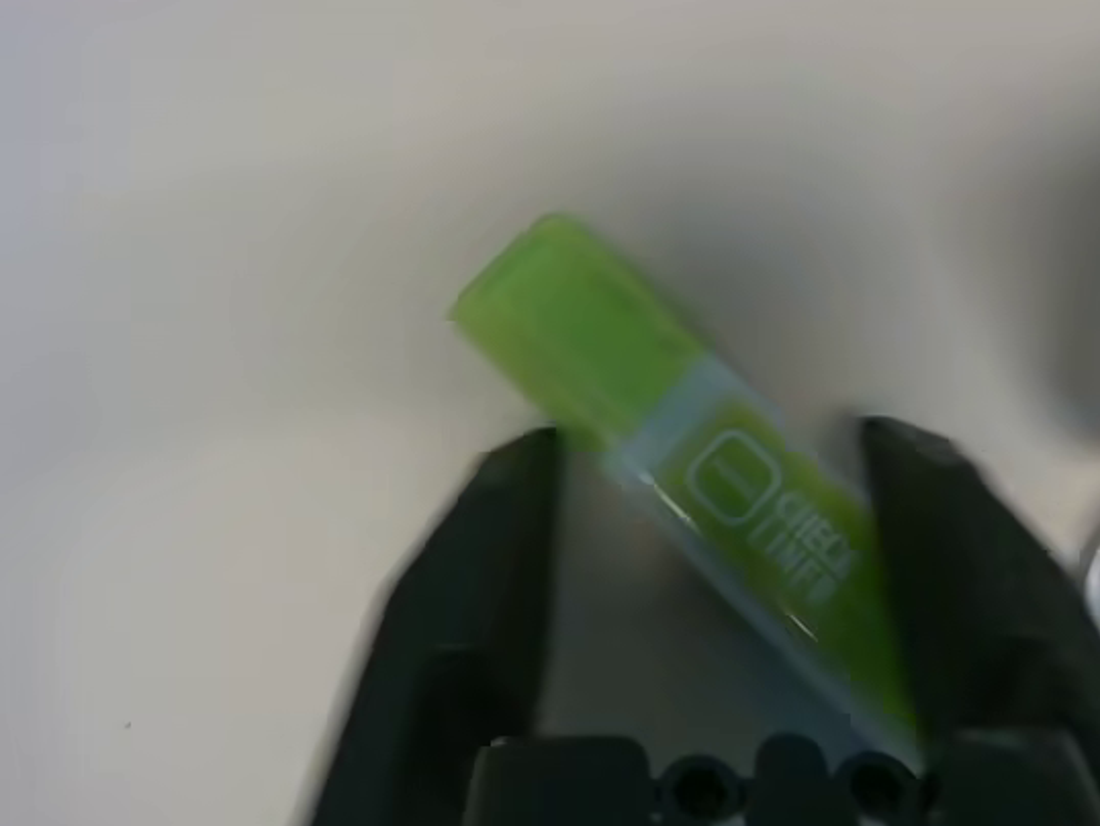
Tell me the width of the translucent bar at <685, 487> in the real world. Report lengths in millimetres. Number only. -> 22
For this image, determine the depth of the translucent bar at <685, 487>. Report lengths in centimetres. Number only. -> 11.9
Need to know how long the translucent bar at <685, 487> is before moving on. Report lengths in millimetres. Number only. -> 84
